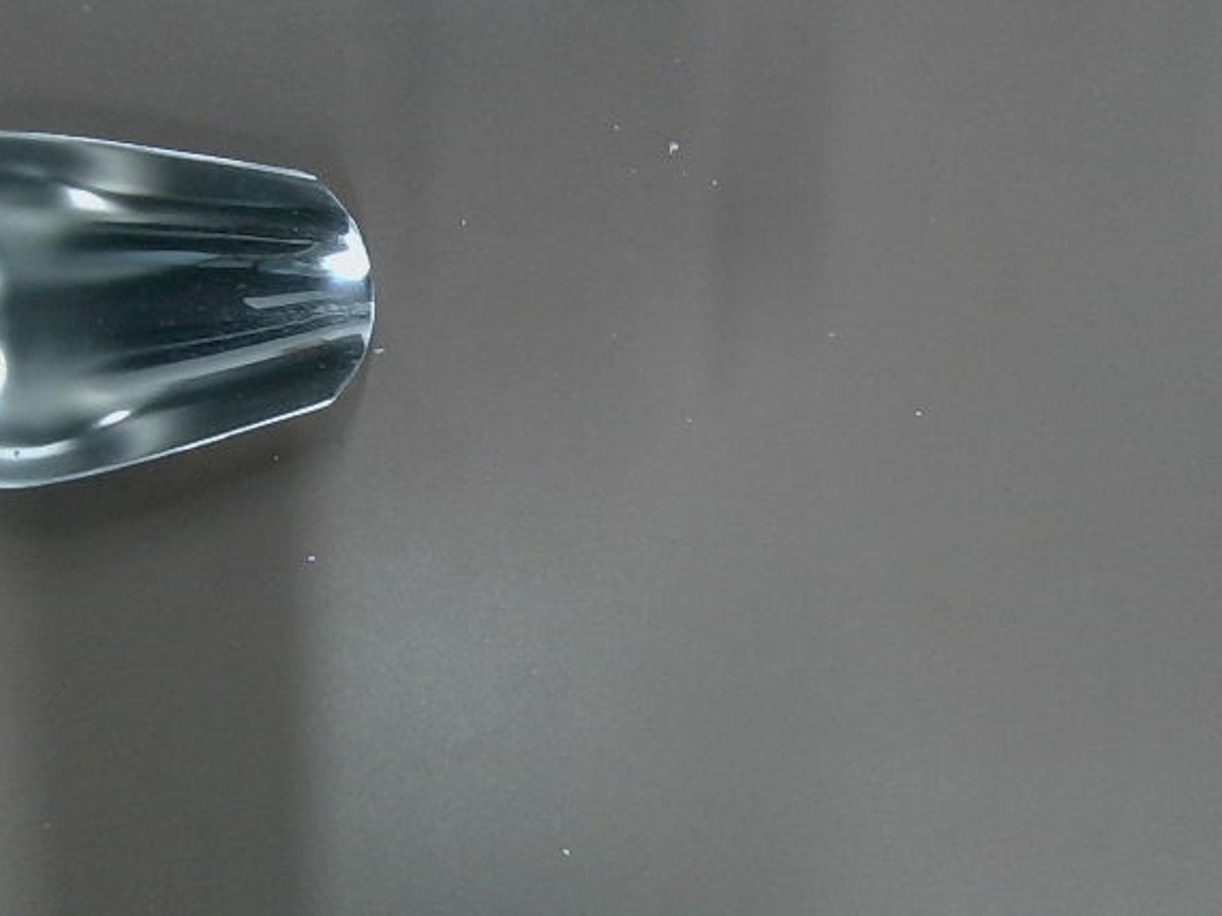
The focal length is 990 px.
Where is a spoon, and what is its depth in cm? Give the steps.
Position in the image: (78, 307)
Opposite edges: (113, 142), (113, 467)
Apparent size = 467 − 142 = 325 px
Physical size ≈ 9.5 cm
Depth = focal length × physical size / apparent size = 990 × 9.5 / 325 = 28.9 cm
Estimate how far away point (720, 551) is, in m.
0.334
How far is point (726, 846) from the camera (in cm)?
34.6
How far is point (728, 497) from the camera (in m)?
0.333
